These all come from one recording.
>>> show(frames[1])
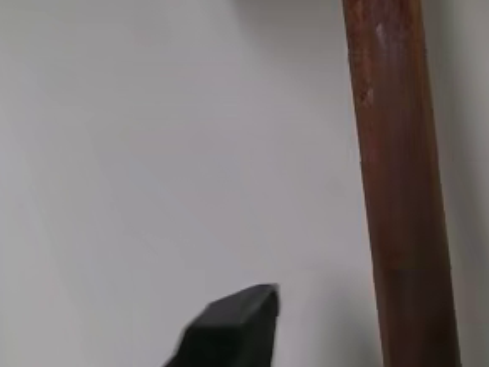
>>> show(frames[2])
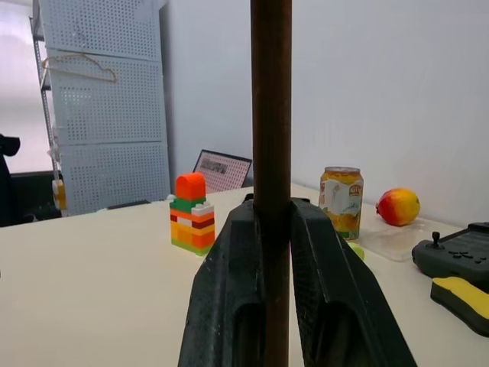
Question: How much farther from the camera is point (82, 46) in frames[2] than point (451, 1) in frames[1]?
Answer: 42.1 in

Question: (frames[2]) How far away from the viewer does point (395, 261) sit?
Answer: 16.4 in

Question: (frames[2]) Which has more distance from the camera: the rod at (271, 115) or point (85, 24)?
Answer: point (85, 24)

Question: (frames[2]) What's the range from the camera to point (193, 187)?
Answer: 16.7 in

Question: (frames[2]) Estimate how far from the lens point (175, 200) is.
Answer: 17.4 in

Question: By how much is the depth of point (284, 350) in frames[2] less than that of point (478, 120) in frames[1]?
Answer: 1.0 in

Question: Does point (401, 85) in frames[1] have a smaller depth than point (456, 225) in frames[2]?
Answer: yes

